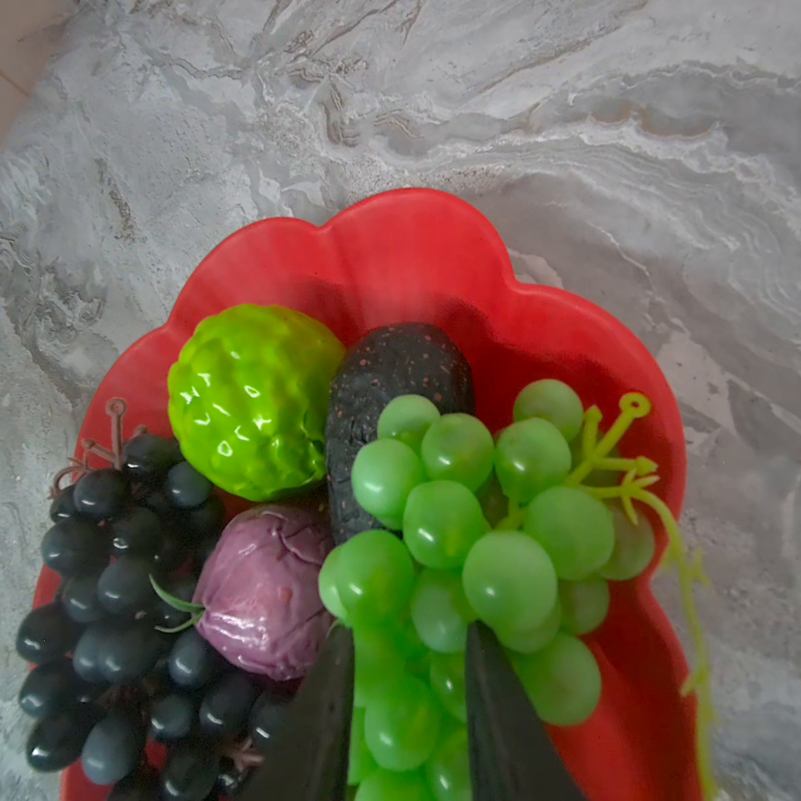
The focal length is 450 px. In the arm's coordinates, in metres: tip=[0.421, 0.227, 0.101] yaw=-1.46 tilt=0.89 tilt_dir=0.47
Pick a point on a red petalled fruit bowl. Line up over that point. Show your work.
Red petalled fruit bowl: at (406, 257)
Going straight down, the gripper lands at: (414, 642)
Offset right in the picture: about -0.015 m
Offset up in the picture: about 0.123 m
Picture right, in the arm's axes = (cos(yaw), sin(yaw)) = (cos(-1.46), sin(-1.46)) = (0.111, -0.994)
Picture up, in the arm's axes = (-sin(yaw), cos(yaw)) = (0.994, 0.111)
Move = offset right * picture right + offset up * picture up = -0.015 * (0.111, -0.994) + 0.123 * (0.994, 0.111) = (0.121, 0.029) m
Goal = tip + move = (0.421, 0.227) + (0.121, 0.029) = (0.542, 0.256) m
Length of the move = sqrt(0.121^2 + 0.029^2) = 0.124 m
Lined up before moving (within 0.02 m)? 0.124 >= 0.02, so no
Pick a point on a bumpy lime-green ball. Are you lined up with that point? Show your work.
Bumpy lime-green ball: at (259, 360)
Going straight down, the gripper lands at: (414, 642)
Offset right in the picture: about -0.060 m
Offset up in the picture: about 0.079 m
Picture right, in the arm's axes = (cos(yaw), sin(yaw)) = (cos(-1.46), sin(-1.46)) = (0.111, -0.994)
Picture up, in the arm's axes = (-sin(yaw), cos(yaw)) = (0.994, 0.111)
Move = offset right * picture right + offset up * picture up = -0.060 * (0.111, -0.994) + 0.079 * (0.994, 0.111) = (0.072, 0.068) m
Goal = tip + move = (0.421, 0.227) + (0.072, 0.068) = (0.493, 0.295) m
Length of the move = sqrt(0.072^2 + 0.068^2) = 0.099 m
Lined up (within 0.02 m)? 0.099 >= 0.02, so no
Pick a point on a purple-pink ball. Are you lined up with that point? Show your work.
Purple-pink ball: at (263, 621)
Going straight down, the gripper lands at: (414, 642)
Offset right in the picture: about -0.061 m
Offset up in the picture: about 0.001 m
Picture right, in the arm's axes = (cos(yaw), sin(yaw)) = (cos(-1.46), sin(-1.46)) = (0.111, -0.994)
Picture up, in the arm's axes = (-sin(yaw), cos(yaw)) = (0.994, 0.111)
Move = offset right * picture right + offset up * picture up = -0.061 * (0.111, -0.994) + 0.001 * (0.994, 0.111) = (-0.006, 0.061) m
Goal = tip + move = (0.421, 0.227) + (-0.006, 0.061) = (0.415, 0.288) m
Length of the move = sqrt((-0.006)^2 + 0.061^2) = 0.061 m
Lined up (within 0.02 m)? 0.061 >= 0.02, so no
